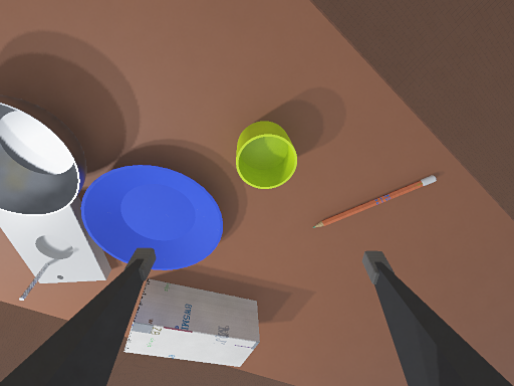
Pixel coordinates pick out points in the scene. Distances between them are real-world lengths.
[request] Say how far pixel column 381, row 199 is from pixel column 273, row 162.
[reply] approximately 14 centimeters
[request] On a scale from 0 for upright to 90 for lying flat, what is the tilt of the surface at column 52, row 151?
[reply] approximately 90 degrees
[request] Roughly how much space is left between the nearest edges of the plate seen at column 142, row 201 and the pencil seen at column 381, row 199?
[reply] approximately 11 centimeters
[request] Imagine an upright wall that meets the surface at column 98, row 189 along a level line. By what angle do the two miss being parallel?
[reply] approximately 57 degrees
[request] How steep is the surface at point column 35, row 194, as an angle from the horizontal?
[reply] approximately 61 degrees
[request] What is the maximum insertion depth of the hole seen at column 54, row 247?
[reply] approximately 1 centimeter
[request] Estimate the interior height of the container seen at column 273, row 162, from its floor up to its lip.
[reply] approximately 3 centimeters
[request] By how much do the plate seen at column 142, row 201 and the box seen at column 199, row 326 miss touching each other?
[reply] approximately 5 centimeters
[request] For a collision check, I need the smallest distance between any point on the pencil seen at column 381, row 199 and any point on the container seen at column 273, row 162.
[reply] approximately 10 centimeters
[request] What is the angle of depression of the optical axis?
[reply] approximately 56 degrees
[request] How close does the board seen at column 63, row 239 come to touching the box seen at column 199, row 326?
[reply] approximately 5 centimeters
